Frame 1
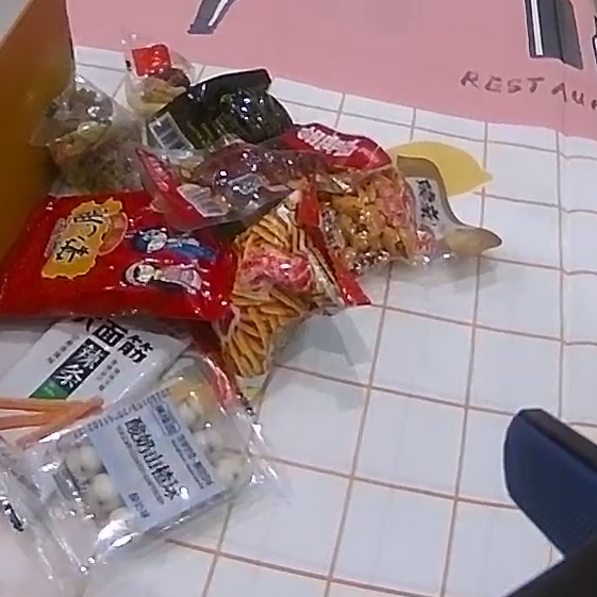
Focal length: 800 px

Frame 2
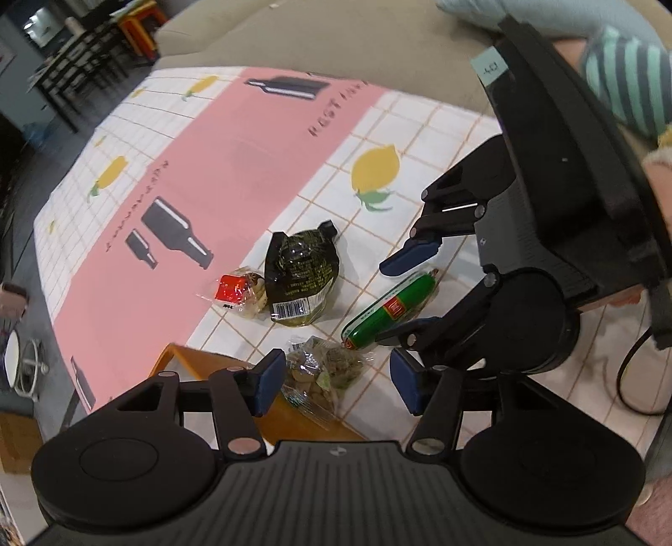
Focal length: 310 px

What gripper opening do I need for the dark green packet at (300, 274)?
0.062 m
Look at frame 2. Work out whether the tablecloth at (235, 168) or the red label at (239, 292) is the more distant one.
The tablecloth
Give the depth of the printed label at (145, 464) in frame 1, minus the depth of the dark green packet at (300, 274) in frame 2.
0.063 m
